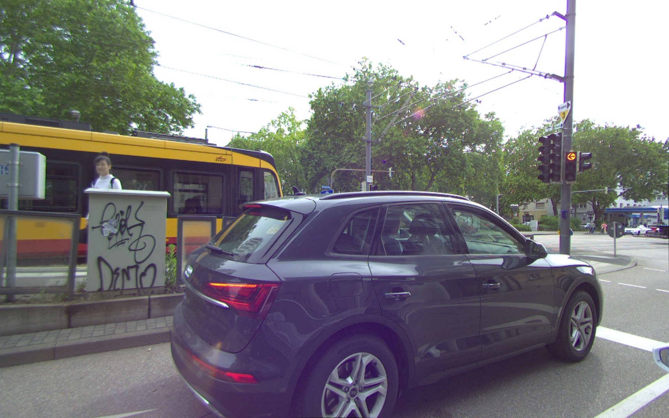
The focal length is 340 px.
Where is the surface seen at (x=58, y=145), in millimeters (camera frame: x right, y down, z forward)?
(-6795, -1544, 8353)

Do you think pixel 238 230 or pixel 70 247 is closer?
pixel 238 230

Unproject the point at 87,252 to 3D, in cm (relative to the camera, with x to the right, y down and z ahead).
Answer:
(-284, 45, 392)

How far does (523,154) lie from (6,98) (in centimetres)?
7986

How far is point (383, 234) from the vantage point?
376 centimetres

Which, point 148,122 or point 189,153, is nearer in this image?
point 189,153

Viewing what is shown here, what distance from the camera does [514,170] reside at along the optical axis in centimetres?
7479

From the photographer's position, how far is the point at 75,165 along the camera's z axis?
8.49 metres

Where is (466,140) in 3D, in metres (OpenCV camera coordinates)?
(17.96, -9.46, 47.64)

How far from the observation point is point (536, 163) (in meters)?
10.2

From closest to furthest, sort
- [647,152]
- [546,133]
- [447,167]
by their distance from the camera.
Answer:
[546,133] < [447,167] < [647,152]

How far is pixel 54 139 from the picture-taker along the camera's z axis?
8.33 meters

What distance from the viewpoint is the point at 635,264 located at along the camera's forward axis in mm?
10385

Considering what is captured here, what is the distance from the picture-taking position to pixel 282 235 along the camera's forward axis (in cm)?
208

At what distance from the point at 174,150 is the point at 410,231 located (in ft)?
28.3

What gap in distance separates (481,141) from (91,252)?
161ft

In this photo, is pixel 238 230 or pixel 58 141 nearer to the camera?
pixel 238 230

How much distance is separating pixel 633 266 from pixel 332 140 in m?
39.4

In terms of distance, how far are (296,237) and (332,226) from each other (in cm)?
28

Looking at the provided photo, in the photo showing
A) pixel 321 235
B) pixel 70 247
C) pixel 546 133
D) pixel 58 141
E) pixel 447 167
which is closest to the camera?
pixel 321 235

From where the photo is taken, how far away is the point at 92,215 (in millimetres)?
3943

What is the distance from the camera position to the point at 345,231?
242cm

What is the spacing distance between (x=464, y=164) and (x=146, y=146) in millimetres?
33793
